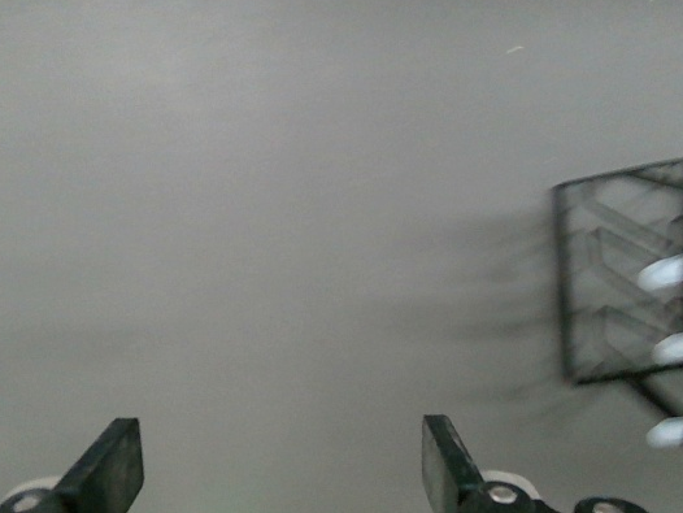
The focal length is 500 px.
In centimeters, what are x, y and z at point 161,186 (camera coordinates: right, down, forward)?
(-18.6, -7.2, 51.1)

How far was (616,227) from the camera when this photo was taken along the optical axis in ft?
1.695

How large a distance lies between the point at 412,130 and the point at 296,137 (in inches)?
4.45

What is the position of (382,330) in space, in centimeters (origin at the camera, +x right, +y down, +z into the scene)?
(4.4, 8.1, 55.0)

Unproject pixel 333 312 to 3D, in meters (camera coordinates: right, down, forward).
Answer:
(-0.010, 0.060, 0.545)

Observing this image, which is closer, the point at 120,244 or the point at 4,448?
the point at 120,244

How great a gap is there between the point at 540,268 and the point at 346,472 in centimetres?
32.5

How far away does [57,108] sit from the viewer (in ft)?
1.608

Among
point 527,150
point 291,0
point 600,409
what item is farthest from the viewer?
point 600,409

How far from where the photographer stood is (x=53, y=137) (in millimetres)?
497

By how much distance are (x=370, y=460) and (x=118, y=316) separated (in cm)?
33.7

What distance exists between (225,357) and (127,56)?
12.94 inches

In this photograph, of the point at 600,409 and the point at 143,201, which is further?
the point at 600,409

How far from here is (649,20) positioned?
1.532ft

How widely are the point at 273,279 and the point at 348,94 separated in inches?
8.04

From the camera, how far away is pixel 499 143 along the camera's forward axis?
496mm

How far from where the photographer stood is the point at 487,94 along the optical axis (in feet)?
1.589

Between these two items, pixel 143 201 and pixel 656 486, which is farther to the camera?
pixel 656 486

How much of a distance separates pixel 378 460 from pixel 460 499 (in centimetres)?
51.6

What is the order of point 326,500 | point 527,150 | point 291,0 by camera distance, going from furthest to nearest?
point 326,500 → point 527,150 → point 291,0

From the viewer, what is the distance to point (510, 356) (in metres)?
0.557

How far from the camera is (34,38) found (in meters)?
0.473

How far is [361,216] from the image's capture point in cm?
51.7
